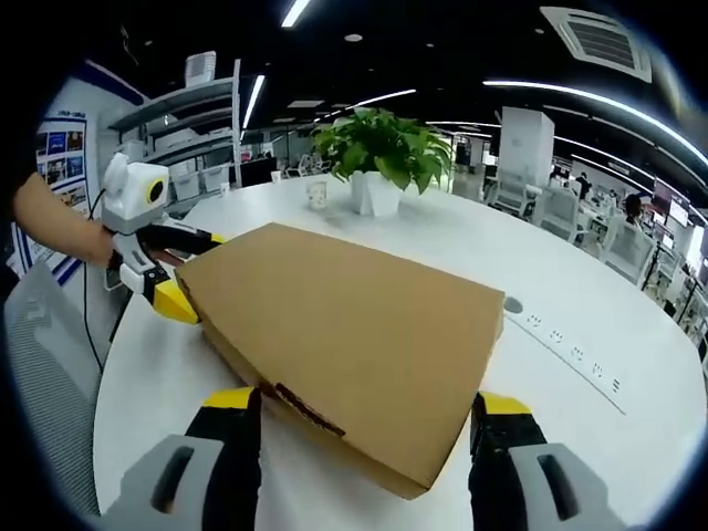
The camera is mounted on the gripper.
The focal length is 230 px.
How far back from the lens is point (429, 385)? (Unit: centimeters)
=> 9.5 cm
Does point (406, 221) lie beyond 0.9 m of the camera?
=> no
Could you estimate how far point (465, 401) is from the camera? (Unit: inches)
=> 3.4 in
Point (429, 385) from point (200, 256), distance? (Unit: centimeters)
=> 25.3 cm
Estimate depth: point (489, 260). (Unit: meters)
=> 0.417 m
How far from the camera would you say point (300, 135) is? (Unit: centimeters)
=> 550.2 cm
